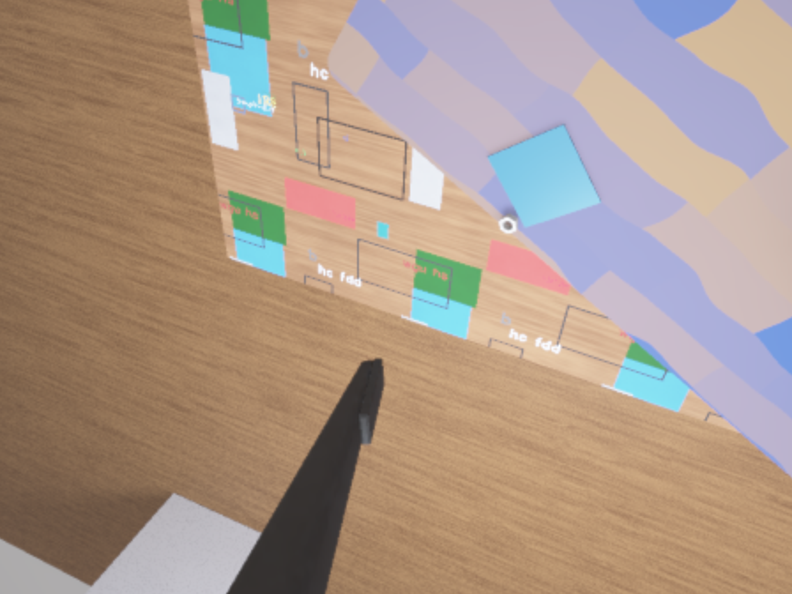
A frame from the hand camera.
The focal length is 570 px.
teleop check: sideways distance from claw to point (x=377, y=0), in cm? A rough figure will do. -> 8 centimeters to the left
How big is the gap between the gripper tips and the nut at (x=508, y=218), in cm? A rough figure will do. -> 33 centimeters
Vertical misalignment, gripper frame, to point (x=377, y=0): how much and which way, in cm? A rough figure will do. -> 8 centimeters up
How deep is the tile at (x=545, y=177) relative to the fingertips, in the gripper's pointing direction, in cm? A rough figure will do. -> 31 centimeters
What forward distance along the tool axis separates the fingertips from point (x=377, y=0), in cm? A rough figure will do. -> 33 centimeters
